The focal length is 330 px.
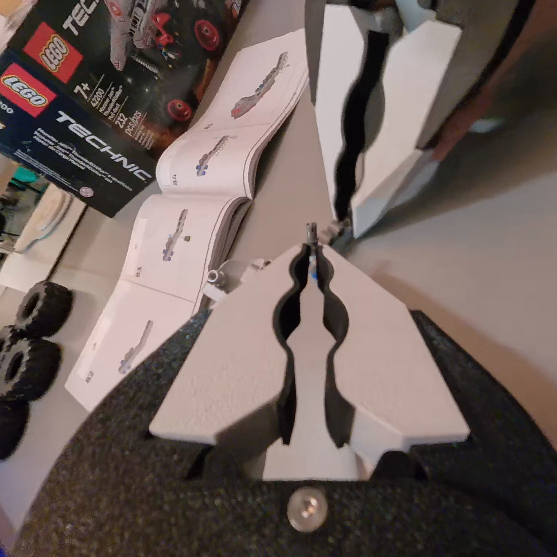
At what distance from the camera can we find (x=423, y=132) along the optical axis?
125mm

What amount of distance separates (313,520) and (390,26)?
0.185 metres

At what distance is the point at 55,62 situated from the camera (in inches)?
11.12

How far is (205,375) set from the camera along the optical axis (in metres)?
0.078

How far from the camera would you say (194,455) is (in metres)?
0.062

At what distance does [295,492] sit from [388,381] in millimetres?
33

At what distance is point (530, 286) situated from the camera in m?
0.130

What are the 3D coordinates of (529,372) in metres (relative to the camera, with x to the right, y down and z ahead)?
(0.099, 0.037, 0.119)

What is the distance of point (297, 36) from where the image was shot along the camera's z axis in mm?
323

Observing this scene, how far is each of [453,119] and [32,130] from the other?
337mm

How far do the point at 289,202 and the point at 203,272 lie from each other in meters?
0.080

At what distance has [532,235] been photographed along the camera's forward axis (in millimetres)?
137

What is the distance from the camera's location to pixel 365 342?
0.083 m

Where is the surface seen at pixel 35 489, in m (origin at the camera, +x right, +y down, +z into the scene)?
(-0.187, 0.165, 0.275)

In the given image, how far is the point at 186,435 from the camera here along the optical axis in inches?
2.59

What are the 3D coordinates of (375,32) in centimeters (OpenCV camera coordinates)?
(4.0, -10.0, 13.2)
